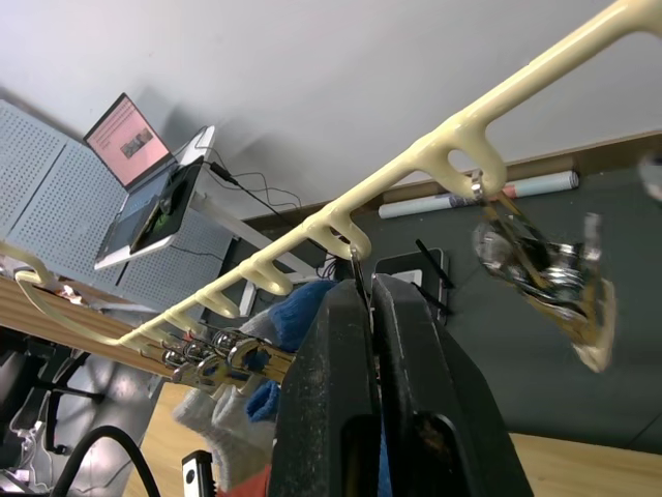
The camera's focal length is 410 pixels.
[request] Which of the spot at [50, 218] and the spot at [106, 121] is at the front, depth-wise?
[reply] The spot at [106, 121]
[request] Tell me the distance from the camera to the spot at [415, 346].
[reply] 2.7 inches
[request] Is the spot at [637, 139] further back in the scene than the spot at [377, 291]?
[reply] Yes
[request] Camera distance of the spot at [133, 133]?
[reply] 45.7 inches
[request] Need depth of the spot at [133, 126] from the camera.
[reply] 45.0 inches
